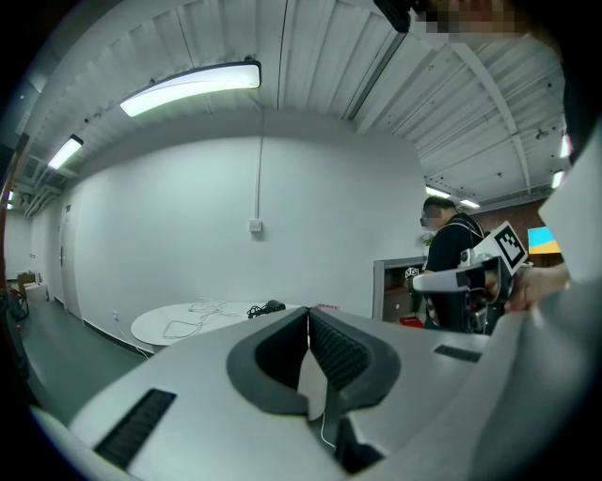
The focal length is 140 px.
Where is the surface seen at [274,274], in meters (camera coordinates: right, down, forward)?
(-0.215, 0.268, 1.052)

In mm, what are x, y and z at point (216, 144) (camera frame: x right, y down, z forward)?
(-775, -870, 1027)

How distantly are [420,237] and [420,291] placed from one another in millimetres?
1676

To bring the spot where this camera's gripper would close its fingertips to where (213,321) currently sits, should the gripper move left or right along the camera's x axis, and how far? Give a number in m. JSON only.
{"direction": "left", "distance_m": 0.504}

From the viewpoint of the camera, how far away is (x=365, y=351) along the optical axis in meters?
0.052

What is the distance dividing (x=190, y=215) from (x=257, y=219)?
566 mm

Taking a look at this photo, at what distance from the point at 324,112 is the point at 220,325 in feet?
6.670

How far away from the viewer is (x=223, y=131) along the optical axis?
1.041m

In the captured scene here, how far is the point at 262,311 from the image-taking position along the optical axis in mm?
755

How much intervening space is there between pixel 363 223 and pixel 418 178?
3.595ft

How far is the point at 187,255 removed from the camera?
94.3 centimetres

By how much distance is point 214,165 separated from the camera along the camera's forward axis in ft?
3.337

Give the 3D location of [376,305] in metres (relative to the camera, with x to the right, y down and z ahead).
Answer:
(0.662, 0.590, 1.113)

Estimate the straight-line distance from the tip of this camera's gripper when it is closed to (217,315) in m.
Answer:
0.915

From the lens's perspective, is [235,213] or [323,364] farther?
[235,213]

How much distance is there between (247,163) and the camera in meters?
1.066

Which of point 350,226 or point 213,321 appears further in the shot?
point 350,226

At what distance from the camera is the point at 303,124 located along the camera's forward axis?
1176 mm

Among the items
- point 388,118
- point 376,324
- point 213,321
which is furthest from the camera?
point 388,118

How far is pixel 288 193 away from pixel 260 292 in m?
0.809

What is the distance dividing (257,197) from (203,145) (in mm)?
777

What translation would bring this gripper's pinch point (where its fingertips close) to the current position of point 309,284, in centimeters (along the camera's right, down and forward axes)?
(5.2, 29.9, 98.1)

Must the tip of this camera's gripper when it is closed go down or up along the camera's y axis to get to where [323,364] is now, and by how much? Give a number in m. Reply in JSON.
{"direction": "down", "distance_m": 0.037}

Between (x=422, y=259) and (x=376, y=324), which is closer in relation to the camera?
(x=376, y=324)

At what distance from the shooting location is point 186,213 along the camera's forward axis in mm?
959

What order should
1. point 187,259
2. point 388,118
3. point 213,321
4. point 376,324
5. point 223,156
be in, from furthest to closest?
point 388,118, point 223,156, point 187,259, point 213,321, point 376,324

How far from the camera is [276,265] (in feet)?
3.473
